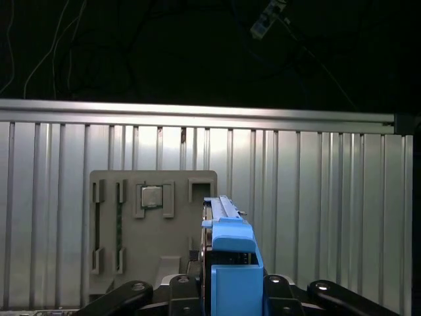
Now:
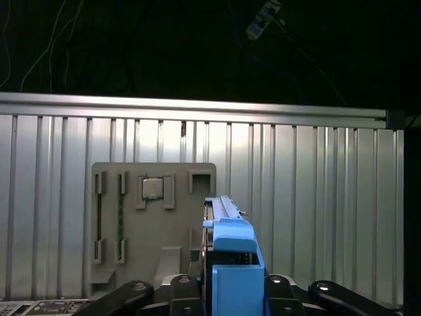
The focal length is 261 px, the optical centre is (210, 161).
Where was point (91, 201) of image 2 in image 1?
[89, 209]
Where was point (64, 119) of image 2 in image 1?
[62, 126]
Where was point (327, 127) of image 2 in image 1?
[332, 132]
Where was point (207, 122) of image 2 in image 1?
[208, 128]
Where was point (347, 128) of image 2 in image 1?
[353, 133]
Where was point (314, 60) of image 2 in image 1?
[319, 59]
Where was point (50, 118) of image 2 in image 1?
[47, 125]
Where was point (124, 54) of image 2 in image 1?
[127, 54]
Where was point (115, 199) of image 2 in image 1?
[113, 207]
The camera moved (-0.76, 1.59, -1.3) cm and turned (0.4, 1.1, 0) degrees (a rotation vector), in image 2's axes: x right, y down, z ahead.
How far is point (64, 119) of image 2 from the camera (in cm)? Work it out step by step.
In image 1: (62, 126)
Lens distortion: small
Without the rotation = (62, 126) rotated by (-0.4, -1.1, 0) degrees = (55, 127)
Disparity in x = 55 − 64 = -9 px, too small to triangulate
Depth by eye ≈ 43.7 cm
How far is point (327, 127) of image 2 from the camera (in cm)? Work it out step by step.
In image 1: (332, 132)
Lens distortion: small
Without the rotation = (332, 132) rotated by (-0.4, -1.1, 0) degrees = (326, 134)
Disparity in y = 134 − 127 = 7 px, too small to triangulate
Depth by eye ≈ 48.1 cm
